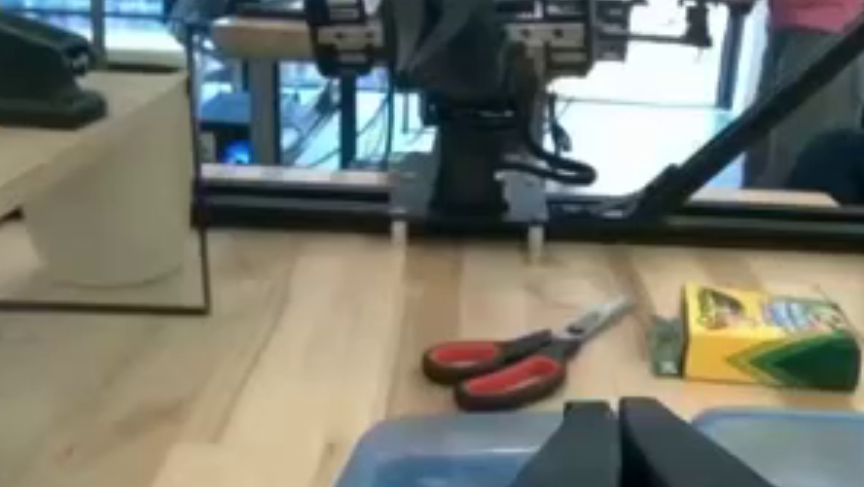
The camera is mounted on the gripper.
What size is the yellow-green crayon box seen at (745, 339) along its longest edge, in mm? 119 mm
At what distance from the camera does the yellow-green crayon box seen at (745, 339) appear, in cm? 54.4 cm
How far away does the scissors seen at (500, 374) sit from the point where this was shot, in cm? 52.0 cm
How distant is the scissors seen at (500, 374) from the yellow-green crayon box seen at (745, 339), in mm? 144 mm
